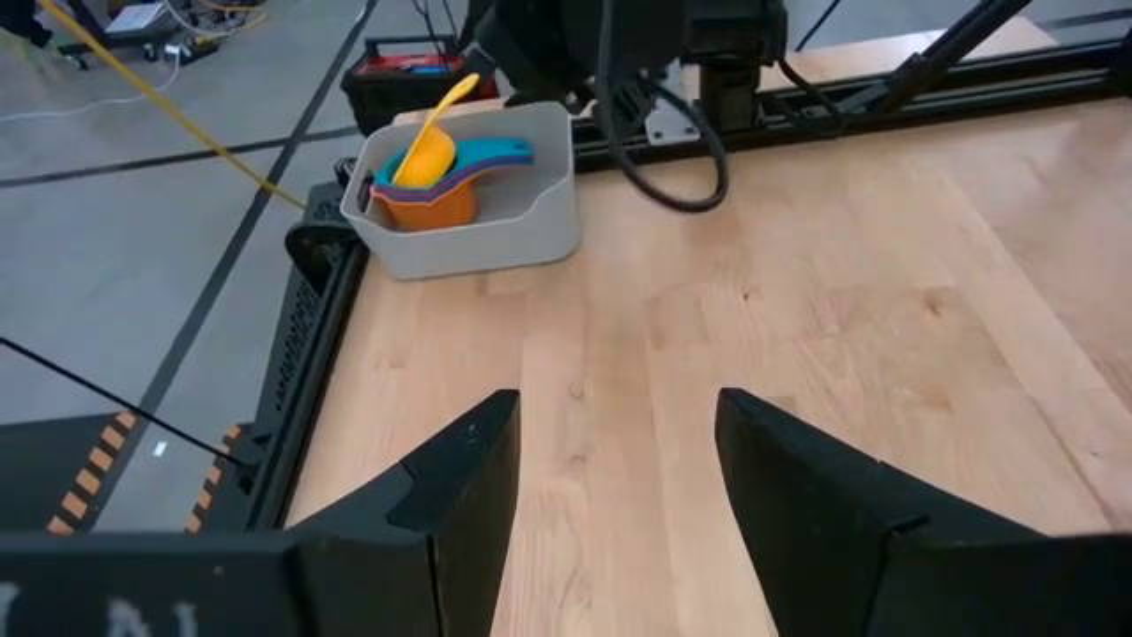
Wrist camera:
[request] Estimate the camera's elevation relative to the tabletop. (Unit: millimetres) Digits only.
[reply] 342
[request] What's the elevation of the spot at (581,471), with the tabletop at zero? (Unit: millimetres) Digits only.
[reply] 0
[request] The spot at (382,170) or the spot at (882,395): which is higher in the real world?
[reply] spot at (382,170)
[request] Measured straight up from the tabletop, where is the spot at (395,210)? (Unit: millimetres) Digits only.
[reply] 50
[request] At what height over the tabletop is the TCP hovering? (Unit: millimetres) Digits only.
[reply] 245
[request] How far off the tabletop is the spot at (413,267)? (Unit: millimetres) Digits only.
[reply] 18
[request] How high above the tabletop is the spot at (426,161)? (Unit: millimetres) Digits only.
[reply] 80
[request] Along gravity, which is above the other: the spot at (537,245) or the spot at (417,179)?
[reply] spot at (417,179)
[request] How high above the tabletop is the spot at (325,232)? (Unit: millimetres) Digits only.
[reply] 33
